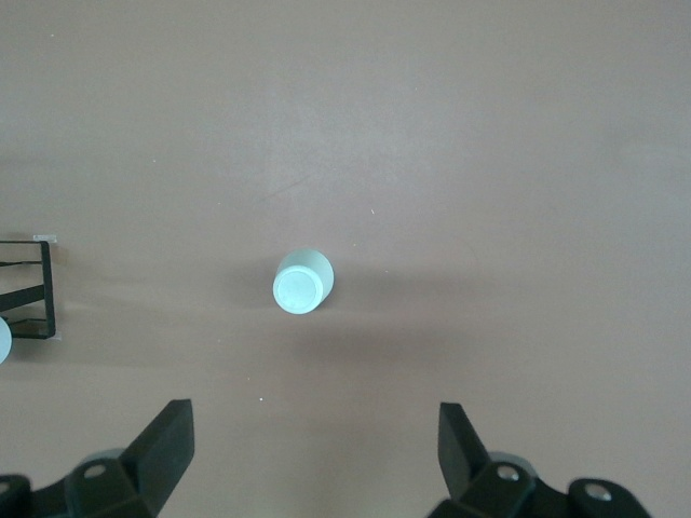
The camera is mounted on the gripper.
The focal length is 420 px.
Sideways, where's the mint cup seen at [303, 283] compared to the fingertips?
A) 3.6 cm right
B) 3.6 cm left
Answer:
B)
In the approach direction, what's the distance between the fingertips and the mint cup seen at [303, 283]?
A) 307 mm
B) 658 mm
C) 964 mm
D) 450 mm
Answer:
A)
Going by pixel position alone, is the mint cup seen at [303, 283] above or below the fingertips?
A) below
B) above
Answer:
B)
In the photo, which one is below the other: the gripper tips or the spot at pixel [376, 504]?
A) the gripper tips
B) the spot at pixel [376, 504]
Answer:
B)
